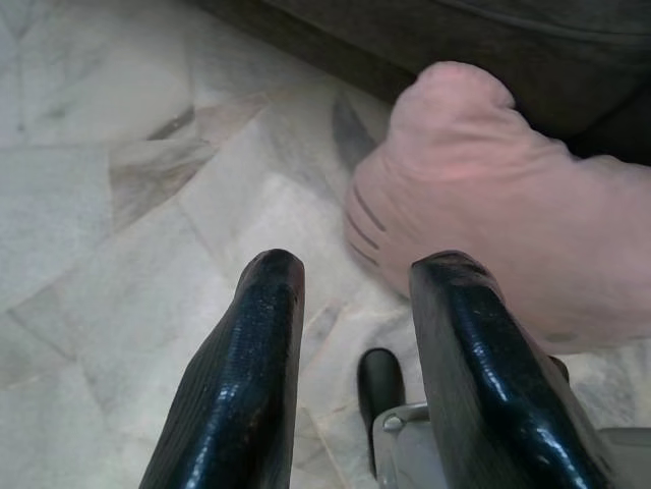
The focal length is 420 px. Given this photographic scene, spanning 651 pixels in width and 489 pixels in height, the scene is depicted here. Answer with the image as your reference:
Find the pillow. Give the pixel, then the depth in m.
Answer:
[488,204], 0.402 m

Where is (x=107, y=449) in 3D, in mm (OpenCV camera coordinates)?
(-340, 321, 634)

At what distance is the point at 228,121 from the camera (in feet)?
2.467

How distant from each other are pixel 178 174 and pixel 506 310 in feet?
2.386

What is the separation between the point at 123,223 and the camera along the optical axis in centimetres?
70.4

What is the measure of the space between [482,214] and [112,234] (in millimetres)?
596

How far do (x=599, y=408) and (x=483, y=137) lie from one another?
515 mm

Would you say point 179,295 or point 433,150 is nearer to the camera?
point 433,150

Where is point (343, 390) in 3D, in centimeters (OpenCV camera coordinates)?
(2.5, 23.0, 63.9)

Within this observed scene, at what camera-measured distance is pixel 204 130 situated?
748 millimetres

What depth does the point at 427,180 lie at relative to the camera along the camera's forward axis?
1.364 feet

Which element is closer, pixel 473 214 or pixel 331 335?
pixel 473 214

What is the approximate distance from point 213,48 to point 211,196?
0.316 meters

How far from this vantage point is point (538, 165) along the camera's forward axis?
1.284 feet

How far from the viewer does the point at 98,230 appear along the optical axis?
704mm

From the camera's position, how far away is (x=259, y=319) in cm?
6.6

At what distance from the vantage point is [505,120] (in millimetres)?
388
